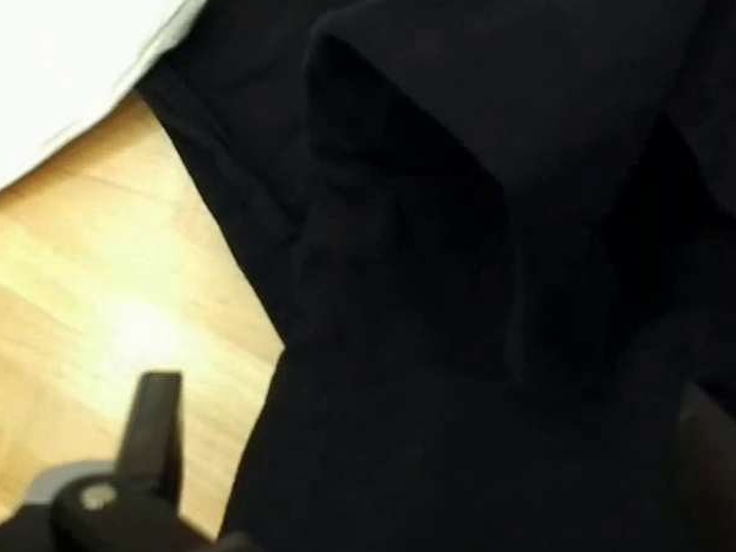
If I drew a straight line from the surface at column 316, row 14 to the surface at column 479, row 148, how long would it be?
160 millimeters.

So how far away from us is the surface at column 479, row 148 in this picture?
173 millimeters.

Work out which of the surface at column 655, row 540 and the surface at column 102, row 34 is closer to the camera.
The surface at column 655, row 540.

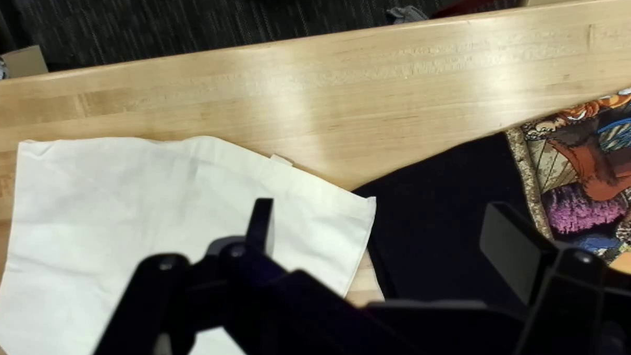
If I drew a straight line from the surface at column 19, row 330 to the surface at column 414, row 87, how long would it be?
553 millimeters.

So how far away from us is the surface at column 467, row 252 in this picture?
418 millimeters.

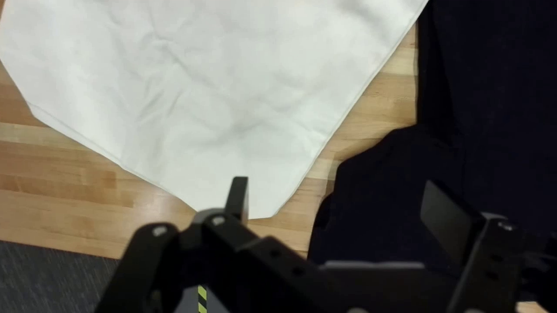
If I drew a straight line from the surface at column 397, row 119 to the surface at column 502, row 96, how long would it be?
99 millimeters.

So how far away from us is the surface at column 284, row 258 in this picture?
88 millimeters.

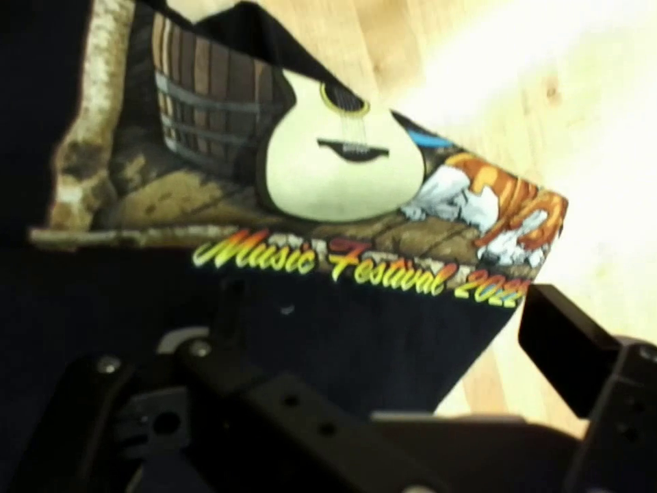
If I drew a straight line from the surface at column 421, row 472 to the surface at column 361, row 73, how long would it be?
200 millimeters.

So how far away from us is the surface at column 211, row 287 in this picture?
181 millimeters.

